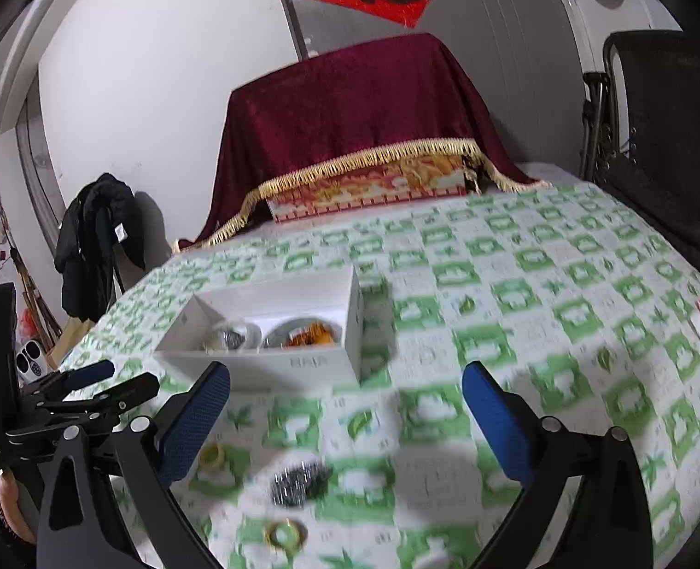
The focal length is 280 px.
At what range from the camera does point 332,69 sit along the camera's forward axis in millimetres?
385

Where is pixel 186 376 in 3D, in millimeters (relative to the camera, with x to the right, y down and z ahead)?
(-150, 84, 218)

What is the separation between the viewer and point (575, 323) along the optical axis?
0.18 m

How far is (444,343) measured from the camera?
205 millimetres

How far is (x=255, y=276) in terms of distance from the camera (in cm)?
37.7

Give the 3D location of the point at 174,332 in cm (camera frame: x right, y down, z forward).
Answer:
(-17.6, 4.8, 24.2)

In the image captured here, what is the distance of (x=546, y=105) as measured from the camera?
0.50 m

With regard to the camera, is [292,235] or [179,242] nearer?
[292,235]

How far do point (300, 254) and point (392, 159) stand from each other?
233mm

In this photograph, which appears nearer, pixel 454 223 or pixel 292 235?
pixel 454 223

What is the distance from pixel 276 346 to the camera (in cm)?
23.7

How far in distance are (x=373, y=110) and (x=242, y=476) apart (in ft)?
1.69

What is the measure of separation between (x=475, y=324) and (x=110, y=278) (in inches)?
45.04

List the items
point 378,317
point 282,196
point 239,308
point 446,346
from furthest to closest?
point 282,196 > point 239,308 > point 378,317 > point 446,346

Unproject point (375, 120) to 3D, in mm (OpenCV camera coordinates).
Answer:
(45, -282, 427)

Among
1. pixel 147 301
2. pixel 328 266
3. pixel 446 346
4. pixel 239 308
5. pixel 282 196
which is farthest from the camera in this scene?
pixel 282 196

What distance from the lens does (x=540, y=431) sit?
0.06m

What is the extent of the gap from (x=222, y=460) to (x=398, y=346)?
159 mm

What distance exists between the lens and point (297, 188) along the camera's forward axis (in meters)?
0.53

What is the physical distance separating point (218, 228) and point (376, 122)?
0.41 meters

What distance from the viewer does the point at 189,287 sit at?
0.41m

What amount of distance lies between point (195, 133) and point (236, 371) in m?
0.86

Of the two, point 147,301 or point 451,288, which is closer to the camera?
point 451,288
